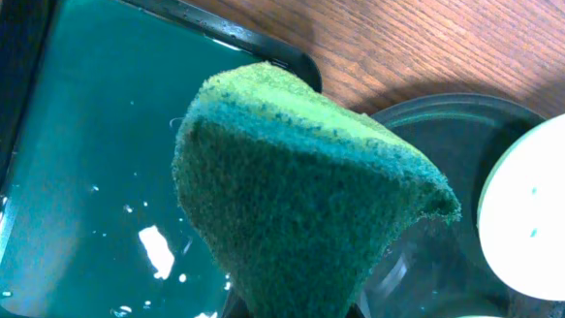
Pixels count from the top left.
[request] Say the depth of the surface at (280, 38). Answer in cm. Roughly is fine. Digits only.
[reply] 24
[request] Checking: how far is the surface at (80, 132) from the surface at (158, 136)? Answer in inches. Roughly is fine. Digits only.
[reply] 2
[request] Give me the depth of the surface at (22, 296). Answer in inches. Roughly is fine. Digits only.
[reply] 9
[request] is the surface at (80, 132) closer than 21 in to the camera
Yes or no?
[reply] yes
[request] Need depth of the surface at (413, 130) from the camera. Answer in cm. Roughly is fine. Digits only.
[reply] 27
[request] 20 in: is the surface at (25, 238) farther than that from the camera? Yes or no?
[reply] no
